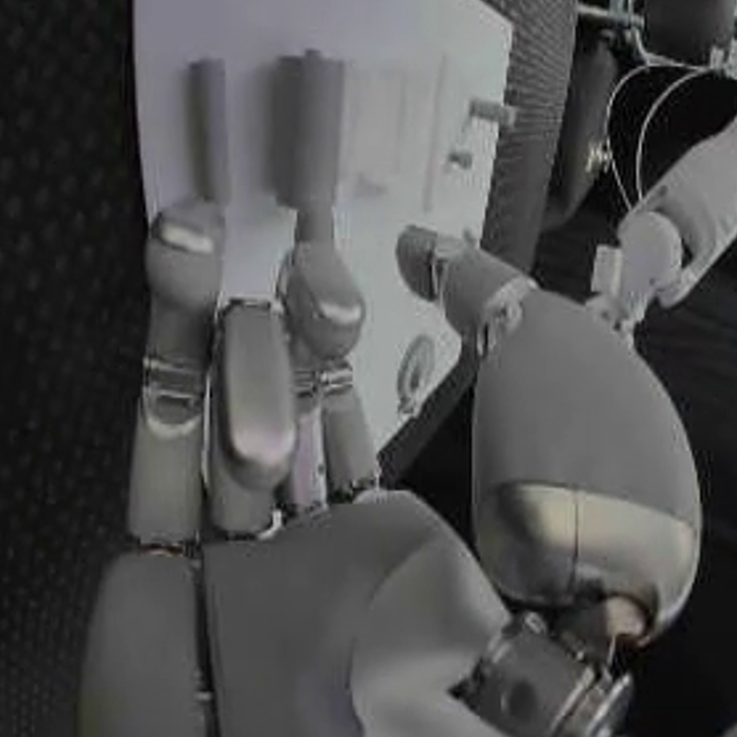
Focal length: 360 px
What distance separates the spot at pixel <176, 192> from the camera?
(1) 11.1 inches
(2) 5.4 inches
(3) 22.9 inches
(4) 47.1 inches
(2)
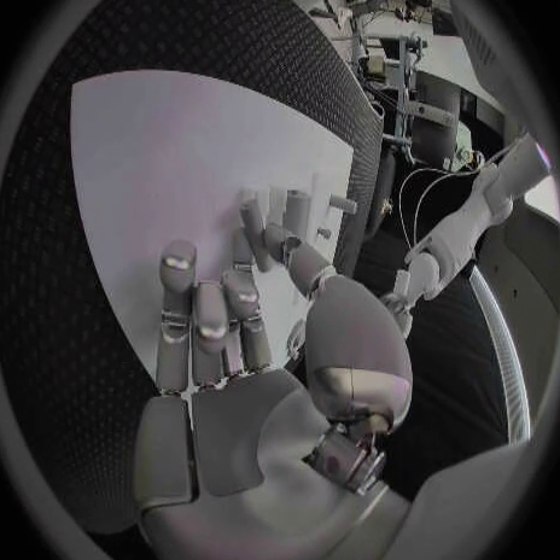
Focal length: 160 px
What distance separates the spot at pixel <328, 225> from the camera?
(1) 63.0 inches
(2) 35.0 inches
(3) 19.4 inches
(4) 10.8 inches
(4)
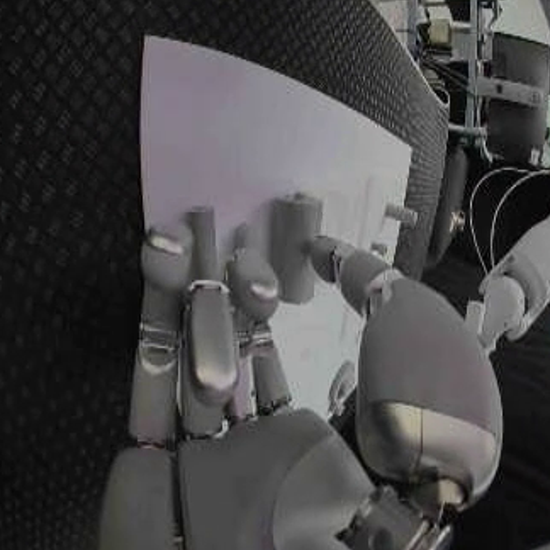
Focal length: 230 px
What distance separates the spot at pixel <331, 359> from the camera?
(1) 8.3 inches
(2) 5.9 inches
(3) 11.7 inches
(3)
